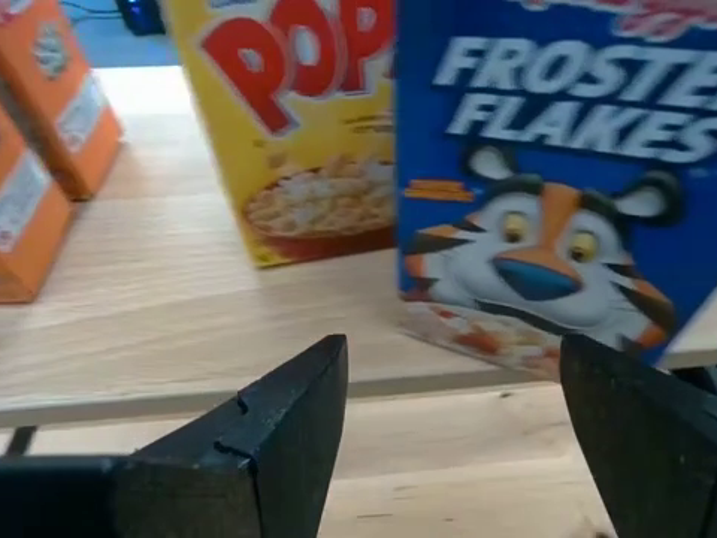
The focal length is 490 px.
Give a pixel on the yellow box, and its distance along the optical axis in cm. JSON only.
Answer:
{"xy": [306, 121], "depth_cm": 13.7}

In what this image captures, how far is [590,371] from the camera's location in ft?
0.278

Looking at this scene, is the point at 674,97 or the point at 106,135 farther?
the point at 106,135

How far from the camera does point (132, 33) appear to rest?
2.570 meters

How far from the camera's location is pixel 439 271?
0.413 ft

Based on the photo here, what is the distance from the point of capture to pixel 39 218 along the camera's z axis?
17.6 cm

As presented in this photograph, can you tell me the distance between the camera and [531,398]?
0.958 ft

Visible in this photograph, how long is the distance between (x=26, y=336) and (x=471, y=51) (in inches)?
6.38

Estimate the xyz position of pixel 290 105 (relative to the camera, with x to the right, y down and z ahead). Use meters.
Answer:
(-0.018, -0.044, 0.133)

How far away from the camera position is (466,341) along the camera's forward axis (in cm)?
14.5

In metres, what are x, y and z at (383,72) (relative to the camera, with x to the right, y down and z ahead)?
(0.007, -0.053, 0.130)

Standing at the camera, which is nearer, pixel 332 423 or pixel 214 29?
pixel 332 423

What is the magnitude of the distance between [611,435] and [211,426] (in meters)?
0.064

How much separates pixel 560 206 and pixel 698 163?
26mm

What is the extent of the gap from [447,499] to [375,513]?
0.129ft

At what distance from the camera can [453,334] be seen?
146 millimetres

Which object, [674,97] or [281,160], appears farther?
[281,160]

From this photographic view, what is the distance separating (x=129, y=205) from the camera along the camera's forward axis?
204mm
